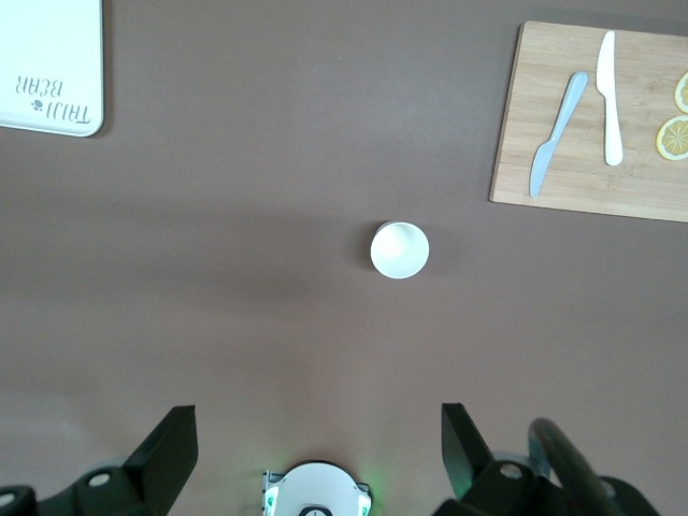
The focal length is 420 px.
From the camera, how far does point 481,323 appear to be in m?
0.66

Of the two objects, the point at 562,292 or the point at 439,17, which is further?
the point at 562,292

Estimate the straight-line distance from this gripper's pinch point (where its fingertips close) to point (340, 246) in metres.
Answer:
0.48

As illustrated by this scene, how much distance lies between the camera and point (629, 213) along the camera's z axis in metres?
0.60

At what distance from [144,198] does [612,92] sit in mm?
682

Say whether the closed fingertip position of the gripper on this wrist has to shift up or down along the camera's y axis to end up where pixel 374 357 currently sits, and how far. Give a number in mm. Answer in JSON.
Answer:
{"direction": "down", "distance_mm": 99}

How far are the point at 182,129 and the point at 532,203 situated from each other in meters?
0.52

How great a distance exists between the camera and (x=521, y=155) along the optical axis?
22.91 inches

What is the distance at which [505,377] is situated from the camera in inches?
26.84

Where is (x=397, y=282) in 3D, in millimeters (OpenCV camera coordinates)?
(79, 35, 645)

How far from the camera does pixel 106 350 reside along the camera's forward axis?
68.6 centimetres

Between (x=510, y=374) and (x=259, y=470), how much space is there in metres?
0.47

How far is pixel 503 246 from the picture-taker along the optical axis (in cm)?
62.8

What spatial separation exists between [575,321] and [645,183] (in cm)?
22.8

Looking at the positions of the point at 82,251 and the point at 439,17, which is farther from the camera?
the point at 82,251

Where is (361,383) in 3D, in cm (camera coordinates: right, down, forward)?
(2.6, 20.5, 69.0)

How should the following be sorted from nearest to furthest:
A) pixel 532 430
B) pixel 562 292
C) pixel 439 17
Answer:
1. pixel 532 430
2. pixel 439 17
3. pixel 562 292

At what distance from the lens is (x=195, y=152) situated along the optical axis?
0.60 metres

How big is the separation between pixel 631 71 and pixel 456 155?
9.97 inches

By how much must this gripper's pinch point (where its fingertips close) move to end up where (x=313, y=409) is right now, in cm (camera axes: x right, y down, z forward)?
(-4.5, 19.3, 54.0)

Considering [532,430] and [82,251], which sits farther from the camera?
[82,251]

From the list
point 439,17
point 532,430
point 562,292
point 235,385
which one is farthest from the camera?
point 235,385

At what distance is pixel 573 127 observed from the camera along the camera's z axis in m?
0.57

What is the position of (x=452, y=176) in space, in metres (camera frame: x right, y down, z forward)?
(0.154, -0.120, 0.604)

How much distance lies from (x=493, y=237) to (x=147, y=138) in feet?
1.74

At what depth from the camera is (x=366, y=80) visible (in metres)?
0.57

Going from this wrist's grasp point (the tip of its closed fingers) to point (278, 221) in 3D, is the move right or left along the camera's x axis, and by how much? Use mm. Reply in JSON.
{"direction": "left", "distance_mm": 90}
